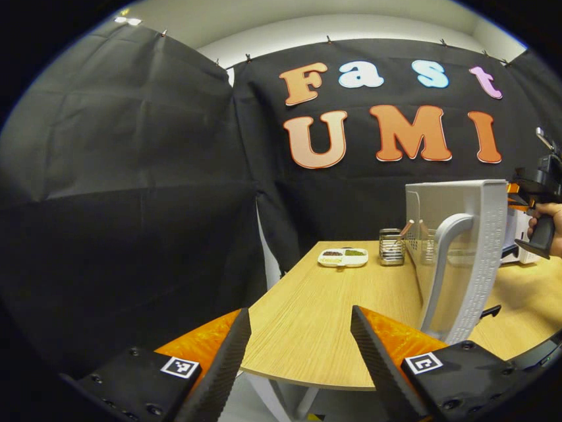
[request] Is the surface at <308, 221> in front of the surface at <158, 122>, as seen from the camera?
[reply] no
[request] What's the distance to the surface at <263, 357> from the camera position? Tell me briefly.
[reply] It's about 24.8 centimetres away.
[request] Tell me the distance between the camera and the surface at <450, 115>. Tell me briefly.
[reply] Approximately 63.4 centimetres.
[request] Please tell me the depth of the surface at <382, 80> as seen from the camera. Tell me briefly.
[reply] The depth is 76.6 centimetres.
